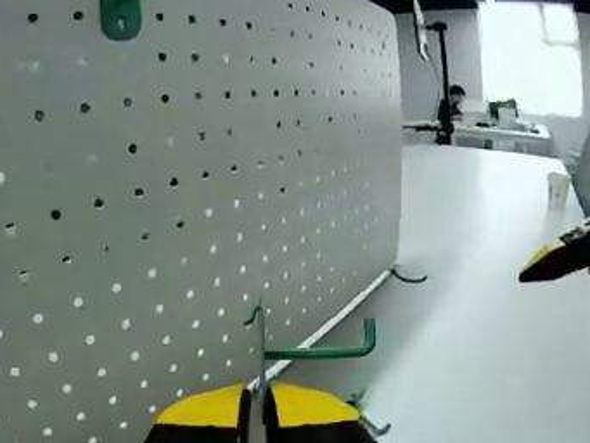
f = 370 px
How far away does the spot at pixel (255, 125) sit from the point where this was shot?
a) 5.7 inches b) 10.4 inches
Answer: b
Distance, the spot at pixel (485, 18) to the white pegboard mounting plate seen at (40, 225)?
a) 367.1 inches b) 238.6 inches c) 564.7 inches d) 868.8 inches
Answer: b
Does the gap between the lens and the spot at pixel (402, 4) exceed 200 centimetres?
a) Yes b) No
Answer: a
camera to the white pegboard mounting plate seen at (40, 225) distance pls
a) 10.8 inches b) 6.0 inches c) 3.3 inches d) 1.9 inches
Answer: b
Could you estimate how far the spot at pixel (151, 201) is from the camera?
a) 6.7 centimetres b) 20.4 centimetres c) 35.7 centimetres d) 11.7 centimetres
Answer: b
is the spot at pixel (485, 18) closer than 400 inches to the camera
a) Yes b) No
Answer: a
